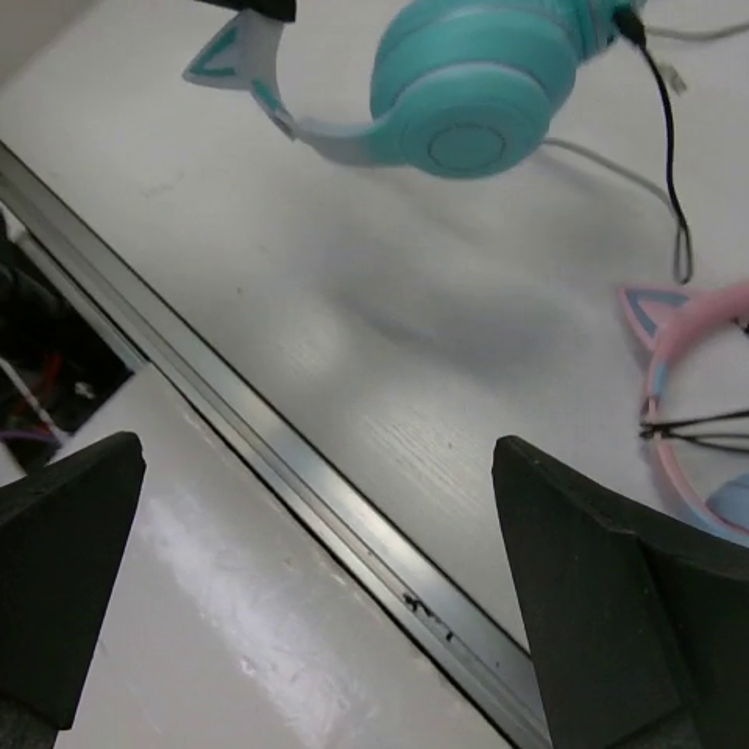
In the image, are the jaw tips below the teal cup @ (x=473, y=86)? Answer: Yes.
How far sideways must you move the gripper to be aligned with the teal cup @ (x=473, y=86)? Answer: Probably 0.058 meters right.
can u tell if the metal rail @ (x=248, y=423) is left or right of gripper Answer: left
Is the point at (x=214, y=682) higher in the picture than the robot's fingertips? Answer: No.
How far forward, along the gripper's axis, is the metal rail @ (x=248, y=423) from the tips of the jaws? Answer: The metal rail @ (x=248, y=423): 0.172 meters.
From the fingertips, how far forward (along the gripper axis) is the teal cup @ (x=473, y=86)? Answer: Around 0.159 meters forward.
